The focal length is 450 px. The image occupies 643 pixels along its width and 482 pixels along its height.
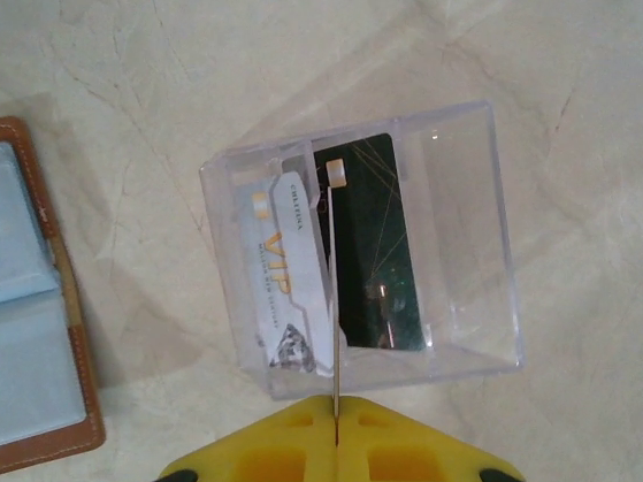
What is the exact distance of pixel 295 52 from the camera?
0.217 metres

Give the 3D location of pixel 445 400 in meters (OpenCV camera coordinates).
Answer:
(0.066, 0.085, 0.235)

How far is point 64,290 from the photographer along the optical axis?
216 millimetres

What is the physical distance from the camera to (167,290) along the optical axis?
8.76 inches

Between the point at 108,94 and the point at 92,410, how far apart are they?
148mm

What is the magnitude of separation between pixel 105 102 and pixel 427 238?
16.8cm

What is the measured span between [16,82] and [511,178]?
0.241 m

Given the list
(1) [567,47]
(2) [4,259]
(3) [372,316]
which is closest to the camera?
(3) [372,316]

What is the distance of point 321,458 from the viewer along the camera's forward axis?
2.59 inches

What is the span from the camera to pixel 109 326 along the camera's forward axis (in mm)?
222

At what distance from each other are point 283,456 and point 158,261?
170 mm

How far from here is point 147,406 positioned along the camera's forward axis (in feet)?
0.743

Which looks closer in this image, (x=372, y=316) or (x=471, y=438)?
(x=372, y=316)

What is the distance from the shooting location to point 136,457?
22.8 cm

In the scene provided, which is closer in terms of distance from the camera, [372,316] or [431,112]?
[372,316]

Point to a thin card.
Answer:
[335,298]

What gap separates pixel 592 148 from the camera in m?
0.229

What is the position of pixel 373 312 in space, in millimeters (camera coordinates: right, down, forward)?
(21, 29, 182)
